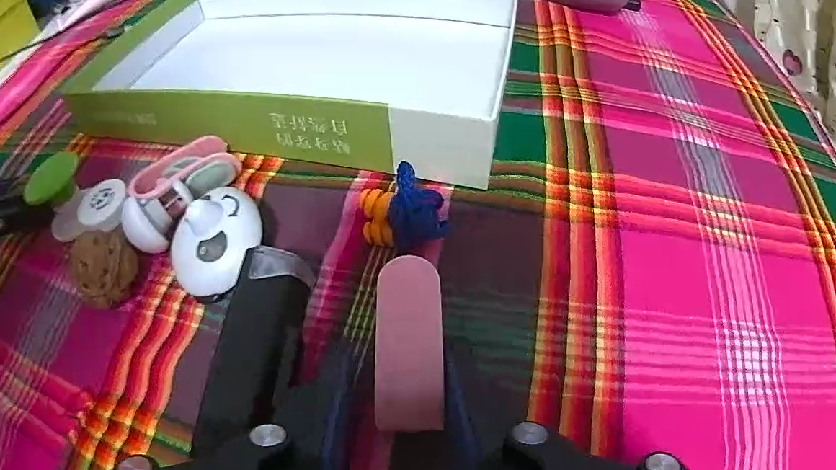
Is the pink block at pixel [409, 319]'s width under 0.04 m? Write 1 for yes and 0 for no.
1
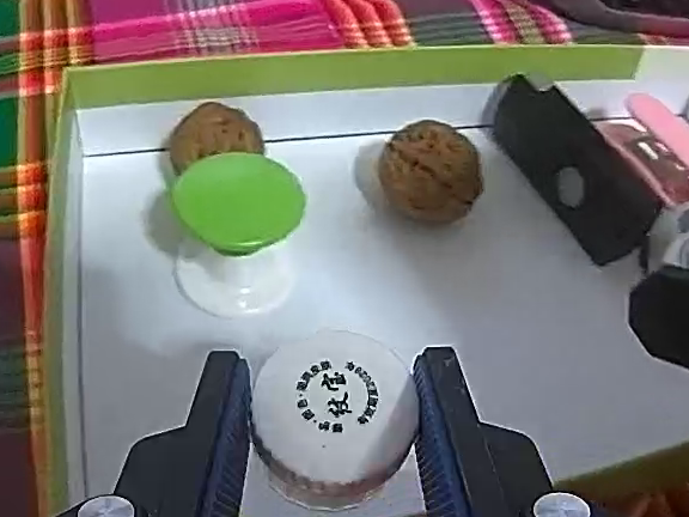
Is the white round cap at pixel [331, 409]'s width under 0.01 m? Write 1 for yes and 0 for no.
0
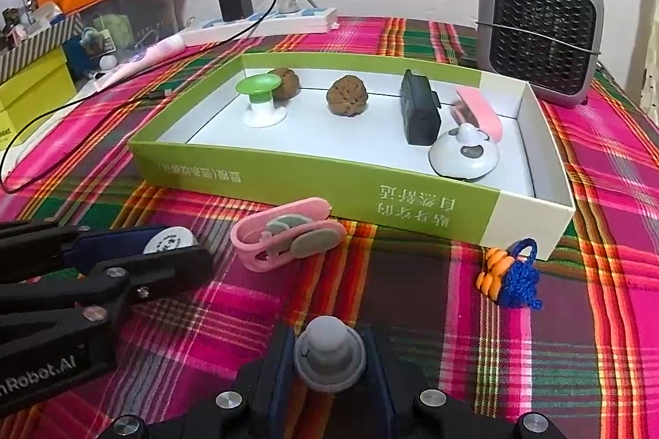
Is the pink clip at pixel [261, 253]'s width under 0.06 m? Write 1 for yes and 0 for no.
1
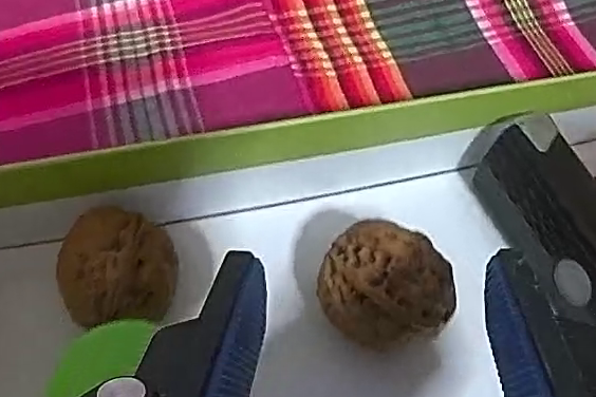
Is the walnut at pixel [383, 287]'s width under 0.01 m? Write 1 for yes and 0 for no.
0
